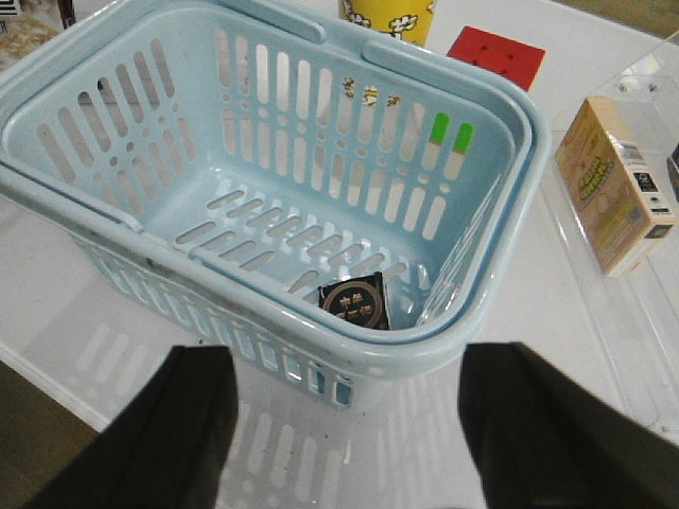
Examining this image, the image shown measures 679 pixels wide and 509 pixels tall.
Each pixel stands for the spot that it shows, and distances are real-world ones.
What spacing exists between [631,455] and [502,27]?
74.7 cm

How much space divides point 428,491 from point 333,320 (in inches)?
8.07

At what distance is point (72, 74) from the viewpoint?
1.123 ft

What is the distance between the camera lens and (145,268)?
0.264 meters

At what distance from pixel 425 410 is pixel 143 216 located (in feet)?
0.954

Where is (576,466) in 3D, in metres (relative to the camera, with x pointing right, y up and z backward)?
(0.036, -0.033, -0.079)

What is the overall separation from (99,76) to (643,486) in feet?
1.267

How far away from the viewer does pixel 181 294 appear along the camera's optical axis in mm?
336

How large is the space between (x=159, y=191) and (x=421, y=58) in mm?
259

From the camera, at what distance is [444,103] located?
1.196 ft

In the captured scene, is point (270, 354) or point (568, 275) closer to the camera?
point (270, 354)

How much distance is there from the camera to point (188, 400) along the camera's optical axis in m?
0.092

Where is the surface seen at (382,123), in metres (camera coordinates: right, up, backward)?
(0.035, 0.091, -0.400)

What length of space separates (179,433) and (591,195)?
19.60 inches

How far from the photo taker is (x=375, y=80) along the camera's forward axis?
37.8 cm

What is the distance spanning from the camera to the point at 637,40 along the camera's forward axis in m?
0.715

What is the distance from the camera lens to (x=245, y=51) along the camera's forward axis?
439 mm

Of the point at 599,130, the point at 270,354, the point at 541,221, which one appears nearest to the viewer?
the point at 270,354

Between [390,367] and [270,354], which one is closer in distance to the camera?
[390,367]

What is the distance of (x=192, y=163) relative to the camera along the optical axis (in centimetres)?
49.9

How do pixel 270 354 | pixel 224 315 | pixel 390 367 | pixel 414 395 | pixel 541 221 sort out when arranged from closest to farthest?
pixel 390 367 < pixel 224 315 < pixel 270 354 < pixel 414 395 < pixel 541 221

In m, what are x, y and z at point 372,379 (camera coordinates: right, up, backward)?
(0.017, -0.063, -0.240)

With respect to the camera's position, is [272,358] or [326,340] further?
[272,358]
